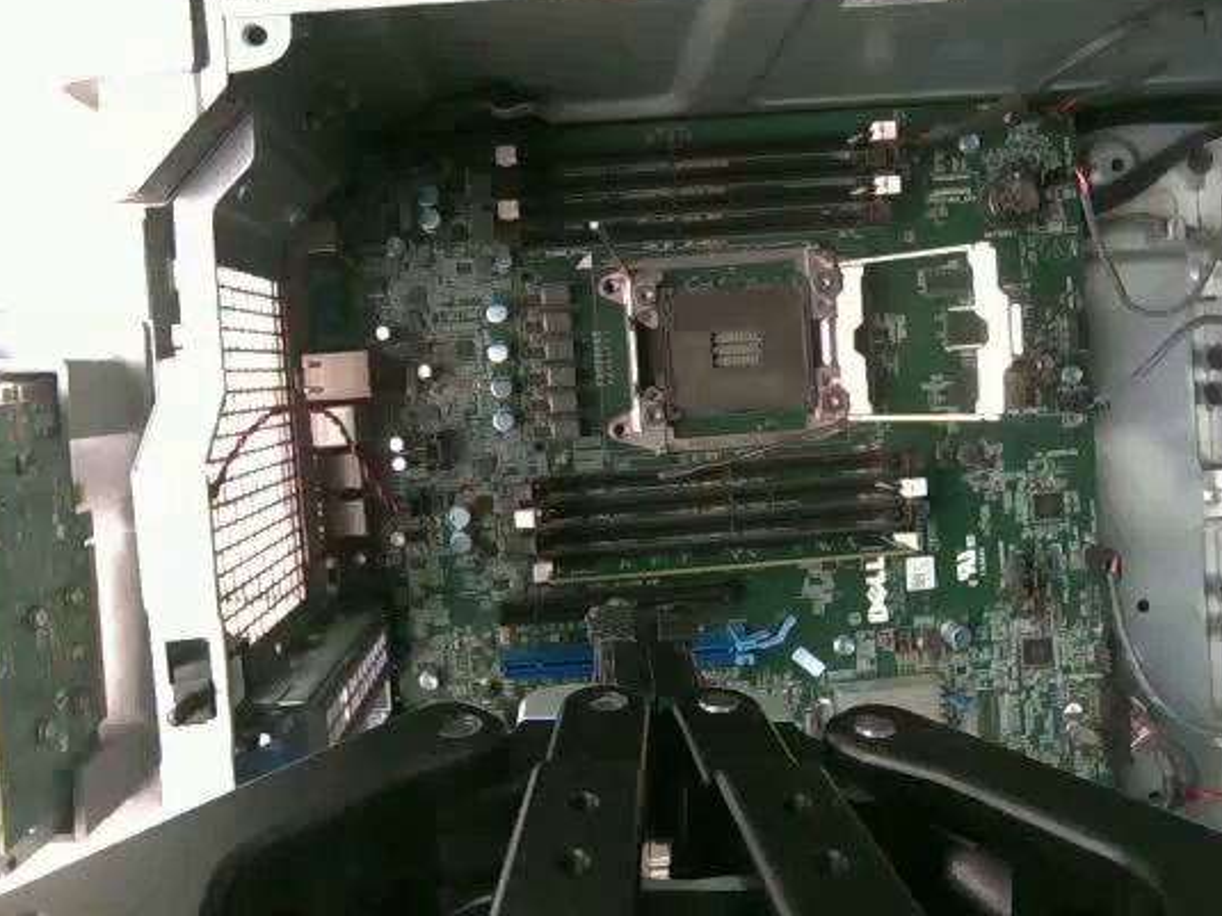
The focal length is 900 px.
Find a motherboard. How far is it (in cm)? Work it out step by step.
Pixel: (741, 378)
Endpoints: (359, 464), (1092, 439)
Span in the image = √((1092 - 359)² + (464 - 439)²) = 733 px
True span ≈ 29.0 cm
Depth = focal length × true span / span in the image = 900 × 29.0 / 733 = 35.6 cm
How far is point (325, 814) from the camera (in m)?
0.085
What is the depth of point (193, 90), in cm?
20.2
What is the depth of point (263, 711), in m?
0.241
